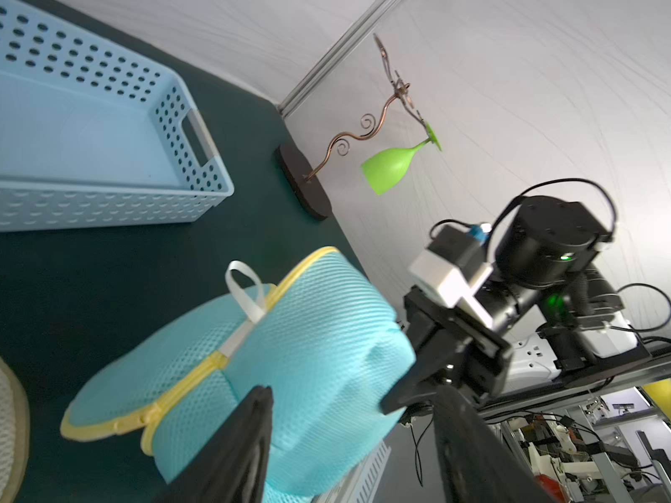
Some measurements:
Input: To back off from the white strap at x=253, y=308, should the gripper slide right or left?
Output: Right
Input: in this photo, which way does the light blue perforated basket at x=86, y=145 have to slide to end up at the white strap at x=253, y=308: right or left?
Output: Right
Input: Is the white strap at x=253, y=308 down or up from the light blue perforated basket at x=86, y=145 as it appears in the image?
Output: Down
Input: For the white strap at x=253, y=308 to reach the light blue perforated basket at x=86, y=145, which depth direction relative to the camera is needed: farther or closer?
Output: Farther
